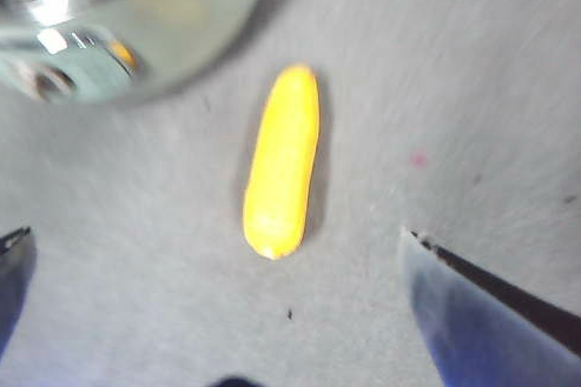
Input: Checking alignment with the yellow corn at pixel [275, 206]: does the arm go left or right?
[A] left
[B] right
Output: B
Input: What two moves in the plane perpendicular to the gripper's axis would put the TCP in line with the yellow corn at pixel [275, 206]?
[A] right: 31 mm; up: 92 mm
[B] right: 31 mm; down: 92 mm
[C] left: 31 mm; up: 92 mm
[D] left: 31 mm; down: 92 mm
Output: B
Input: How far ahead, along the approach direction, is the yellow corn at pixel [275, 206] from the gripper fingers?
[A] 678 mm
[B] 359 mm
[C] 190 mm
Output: C
